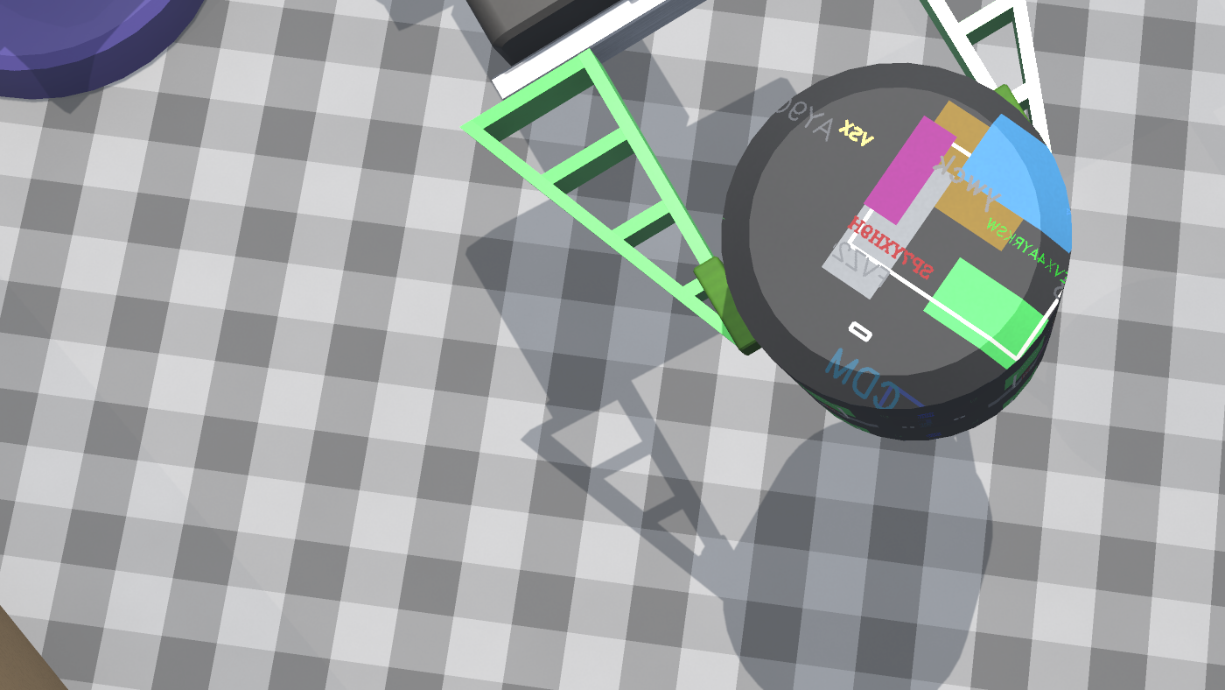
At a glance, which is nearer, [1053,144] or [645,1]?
[645,1]

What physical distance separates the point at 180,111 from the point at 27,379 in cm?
11.5

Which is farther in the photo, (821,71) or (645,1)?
(821,71)

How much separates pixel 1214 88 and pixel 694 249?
431mm

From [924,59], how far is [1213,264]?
0.131 m

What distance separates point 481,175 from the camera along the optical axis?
0.903m

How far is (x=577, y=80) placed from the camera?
553mm

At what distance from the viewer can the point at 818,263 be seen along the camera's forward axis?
46.7 cm

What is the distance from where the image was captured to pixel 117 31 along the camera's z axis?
0.884 meters

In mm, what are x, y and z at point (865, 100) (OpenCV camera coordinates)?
(49, -47, 469)

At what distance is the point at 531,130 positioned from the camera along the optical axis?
0.908m

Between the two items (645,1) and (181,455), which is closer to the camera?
(645,1)

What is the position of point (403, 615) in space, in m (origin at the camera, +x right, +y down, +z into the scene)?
(-0.073, 0.095, 0.856)

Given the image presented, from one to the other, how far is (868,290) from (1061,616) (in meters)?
0.417

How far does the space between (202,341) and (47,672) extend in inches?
5.24

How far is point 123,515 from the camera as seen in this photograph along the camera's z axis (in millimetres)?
867

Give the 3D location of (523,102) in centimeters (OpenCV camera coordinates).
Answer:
(-2.0, -5.4, 54.7)

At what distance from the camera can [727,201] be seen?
476 mm

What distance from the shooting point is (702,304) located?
540 millimetres

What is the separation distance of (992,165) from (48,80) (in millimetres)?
516

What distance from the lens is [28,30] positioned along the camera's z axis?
883 mm
